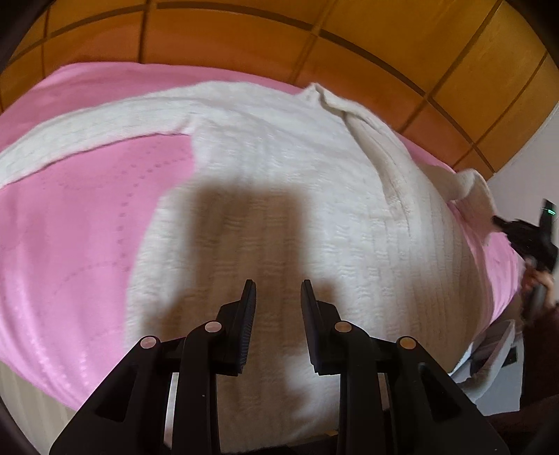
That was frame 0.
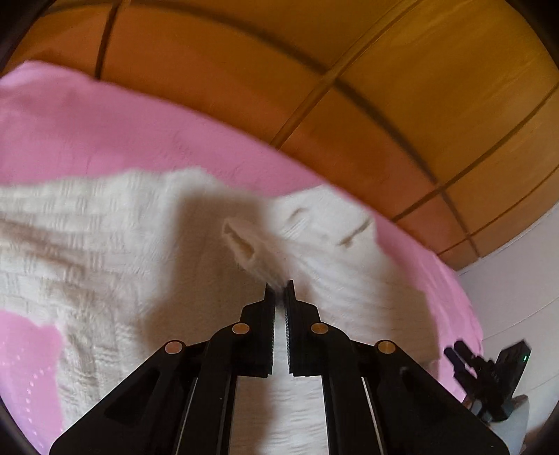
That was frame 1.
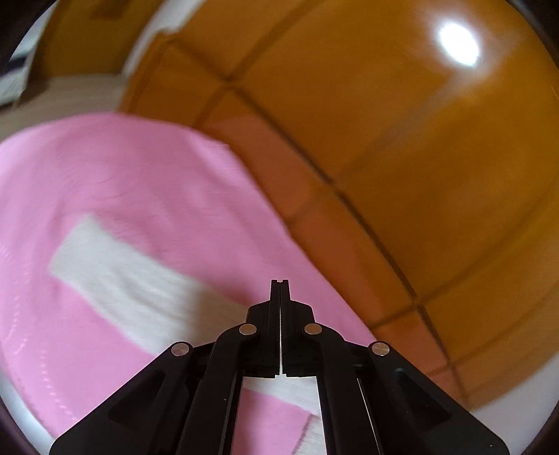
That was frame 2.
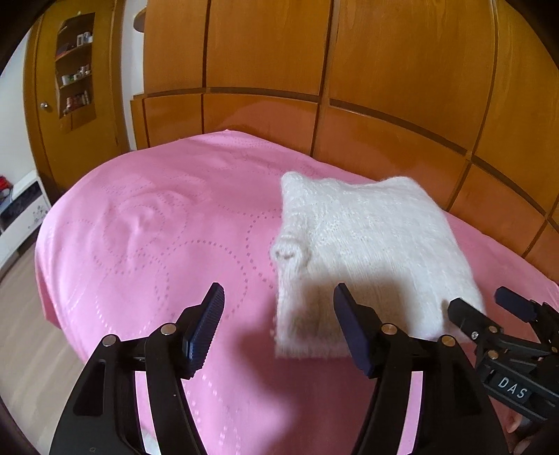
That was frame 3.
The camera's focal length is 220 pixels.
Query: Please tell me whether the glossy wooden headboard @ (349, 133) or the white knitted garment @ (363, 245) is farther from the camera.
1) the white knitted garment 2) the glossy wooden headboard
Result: 2
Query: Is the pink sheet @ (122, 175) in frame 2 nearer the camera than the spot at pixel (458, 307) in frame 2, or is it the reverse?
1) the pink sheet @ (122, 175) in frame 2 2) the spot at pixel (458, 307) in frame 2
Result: 1
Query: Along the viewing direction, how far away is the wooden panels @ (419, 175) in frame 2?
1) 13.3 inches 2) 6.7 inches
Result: 1
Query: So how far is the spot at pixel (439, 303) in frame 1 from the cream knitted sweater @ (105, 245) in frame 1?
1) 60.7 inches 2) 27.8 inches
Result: 2
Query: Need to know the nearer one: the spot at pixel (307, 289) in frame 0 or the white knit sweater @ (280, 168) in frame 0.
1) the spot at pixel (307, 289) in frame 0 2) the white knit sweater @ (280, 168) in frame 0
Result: 1
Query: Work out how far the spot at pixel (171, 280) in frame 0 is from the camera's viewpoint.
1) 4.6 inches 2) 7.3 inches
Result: 1
